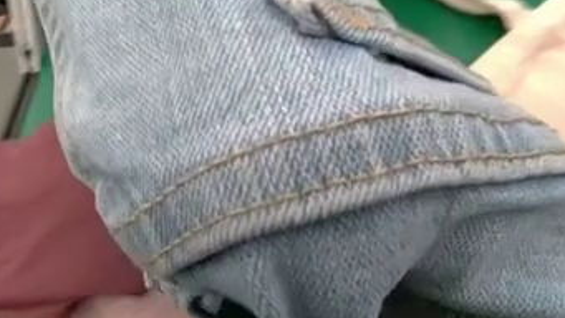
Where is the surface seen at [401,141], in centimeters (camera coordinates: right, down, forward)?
(1.7, -0.2, 7.9)

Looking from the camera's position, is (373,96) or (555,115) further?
(555,115)

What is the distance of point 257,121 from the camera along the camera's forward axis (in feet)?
0.26

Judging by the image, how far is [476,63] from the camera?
462 mm

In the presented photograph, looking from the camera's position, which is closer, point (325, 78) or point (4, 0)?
point (325, 78)

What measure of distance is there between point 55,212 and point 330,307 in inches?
9.38

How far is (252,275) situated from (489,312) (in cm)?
4.2

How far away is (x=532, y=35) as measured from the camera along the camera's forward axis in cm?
47.4

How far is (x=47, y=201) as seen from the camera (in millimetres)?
283

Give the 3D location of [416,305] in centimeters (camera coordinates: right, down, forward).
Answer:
(2.2, 2.4, 8.7)

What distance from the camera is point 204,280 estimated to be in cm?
7.9

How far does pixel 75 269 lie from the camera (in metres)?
0.26

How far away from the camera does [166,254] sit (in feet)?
0.26

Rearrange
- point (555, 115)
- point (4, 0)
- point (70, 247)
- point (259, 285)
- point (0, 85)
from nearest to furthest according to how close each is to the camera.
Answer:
point (259, 285)
point (70, 247)
point (555, 115)
point (4, 0)
point (0, 85)

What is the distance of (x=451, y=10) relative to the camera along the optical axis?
20.31 inches

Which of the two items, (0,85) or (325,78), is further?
(0,85)

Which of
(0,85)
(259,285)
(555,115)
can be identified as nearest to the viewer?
(259,285)

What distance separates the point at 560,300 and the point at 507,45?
420 millimetres

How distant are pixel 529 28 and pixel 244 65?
1.497 feet

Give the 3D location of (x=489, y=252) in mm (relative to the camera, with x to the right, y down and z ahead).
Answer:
(34, 15, 89)

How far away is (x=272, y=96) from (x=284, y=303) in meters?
0.03

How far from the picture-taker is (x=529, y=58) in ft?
1.51
